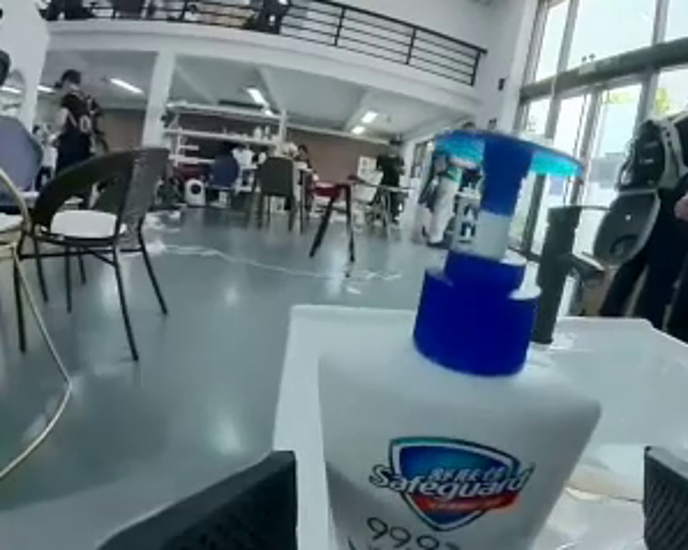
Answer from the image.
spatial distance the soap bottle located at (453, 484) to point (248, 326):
1.59 m.
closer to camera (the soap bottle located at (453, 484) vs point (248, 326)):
The soap bottle located at (453, 484).
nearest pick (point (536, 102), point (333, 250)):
Point (333, 250).
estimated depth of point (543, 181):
4.03 m.
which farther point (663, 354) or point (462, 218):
Point (462, 218).
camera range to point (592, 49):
3.15 m.
